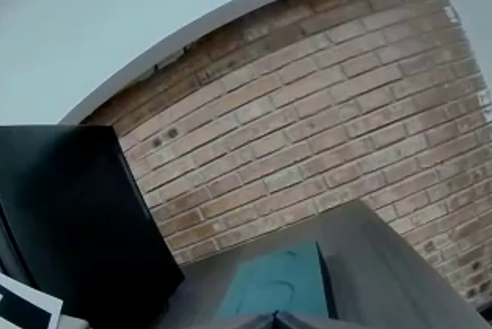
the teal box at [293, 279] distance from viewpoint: 12.1 inches.
